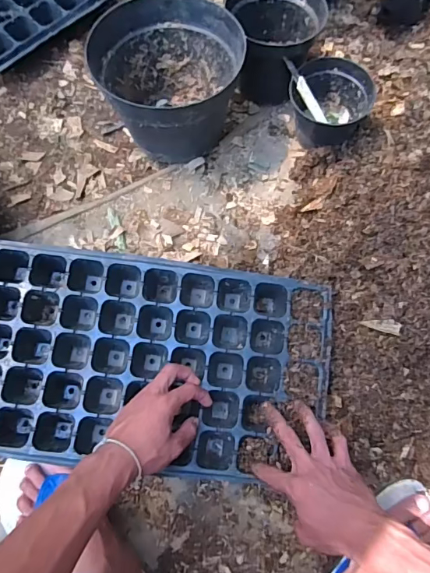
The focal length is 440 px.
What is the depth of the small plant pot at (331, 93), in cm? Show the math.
Opposite edges: (332, 57), (332, 146)
Actual size ≈ 14.6 cm
Apparent size = 146 - 57 = 89 px
Distance from the camera = focal length × actual size / apparent size = 440 × 14.6 / 89 = 72.2 cm
